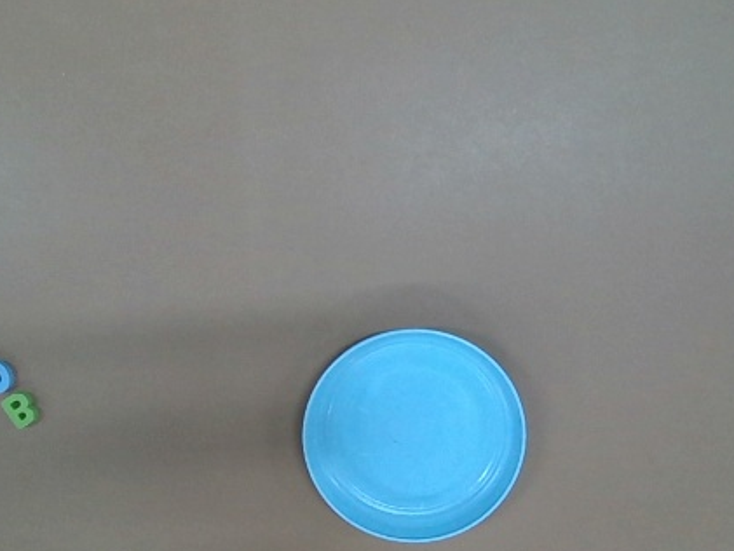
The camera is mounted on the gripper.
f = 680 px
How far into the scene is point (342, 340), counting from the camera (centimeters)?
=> 60.8 cm
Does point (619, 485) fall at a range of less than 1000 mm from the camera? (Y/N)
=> Y
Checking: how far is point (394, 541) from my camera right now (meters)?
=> 0.597 m
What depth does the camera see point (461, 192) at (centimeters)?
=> 59.3 cm
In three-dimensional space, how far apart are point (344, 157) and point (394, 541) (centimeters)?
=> 34.6 cm
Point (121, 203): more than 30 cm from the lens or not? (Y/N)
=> Y
